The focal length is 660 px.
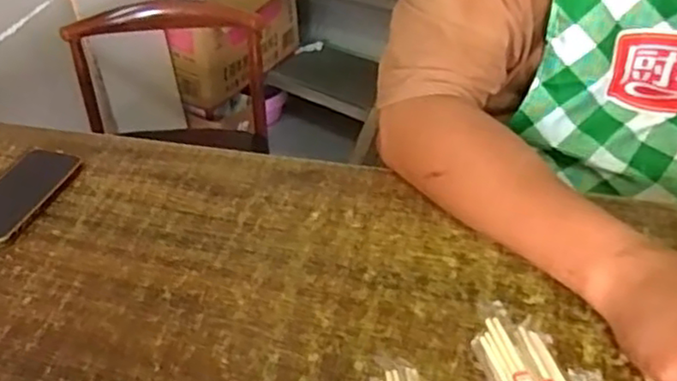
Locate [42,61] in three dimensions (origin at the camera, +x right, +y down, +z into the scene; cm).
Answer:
(-59.6, -26.1, 123.1)

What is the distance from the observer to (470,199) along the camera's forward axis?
58.4 centimetres

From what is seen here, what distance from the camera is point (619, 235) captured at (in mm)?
512

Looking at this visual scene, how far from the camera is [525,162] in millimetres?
571

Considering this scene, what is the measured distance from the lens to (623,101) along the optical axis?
74.3 centimetres

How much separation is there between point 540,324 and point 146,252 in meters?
0.318

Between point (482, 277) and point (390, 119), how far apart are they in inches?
6.92

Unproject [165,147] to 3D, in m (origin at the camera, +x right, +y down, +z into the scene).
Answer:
(-0.191, -0.047, 0.700)

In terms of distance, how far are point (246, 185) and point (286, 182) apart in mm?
40

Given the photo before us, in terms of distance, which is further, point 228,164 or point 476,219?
point 228,164

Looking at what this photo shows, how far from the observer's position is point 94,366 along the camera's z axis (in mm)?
469

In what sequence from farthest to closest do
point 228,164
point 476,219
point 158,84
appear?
point 158,84, point 228,164, point 476,219

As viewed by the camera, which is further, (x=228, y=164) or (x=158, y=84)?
(x=158, y=84)

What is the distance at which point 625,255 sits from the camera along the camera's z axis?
50.0cm

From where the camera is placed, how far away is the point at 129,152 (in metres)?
0.691

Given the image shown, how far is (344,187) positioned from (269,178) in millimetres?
74

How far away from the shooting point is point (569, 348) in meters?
0.514

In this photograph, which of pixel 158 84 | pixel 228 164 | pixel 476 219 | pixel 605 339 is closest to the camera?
pixel 605 339

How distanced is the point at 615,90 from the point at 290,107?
1350 millimetres

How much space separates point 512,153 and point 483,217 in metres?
0.057

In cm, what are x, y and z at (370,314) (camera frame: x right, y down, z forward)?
(2.0, 9.5, 52.9)

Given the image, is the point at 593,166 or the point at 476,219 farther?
the point at 593,166

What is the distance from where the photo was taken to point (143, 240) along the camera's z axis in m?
0.585
